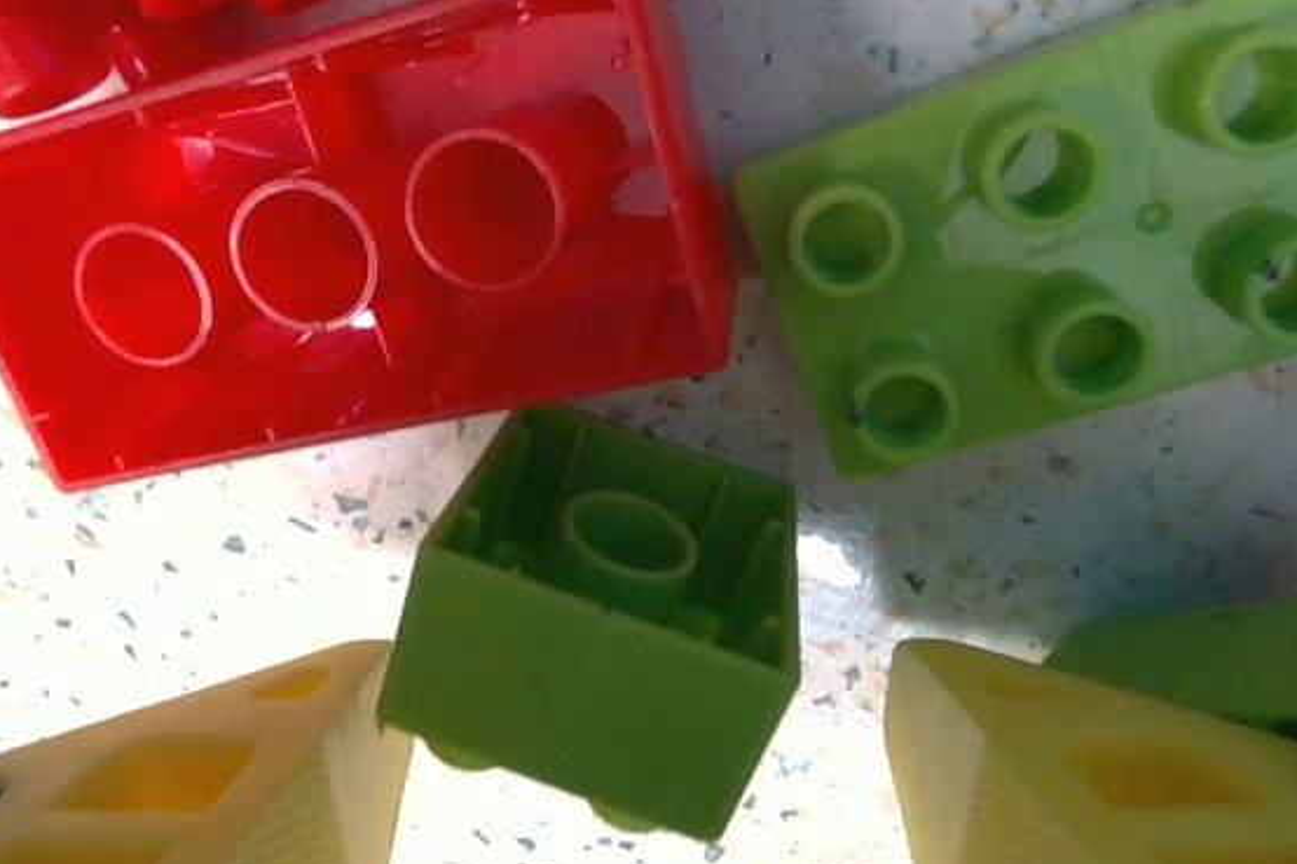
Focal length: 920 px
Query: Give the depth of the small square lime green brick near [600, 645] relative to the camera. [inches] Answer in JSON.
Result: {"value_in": 2.8}
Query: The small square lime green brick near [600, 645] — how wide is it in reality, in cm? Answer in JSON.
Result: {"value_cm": 3.0}
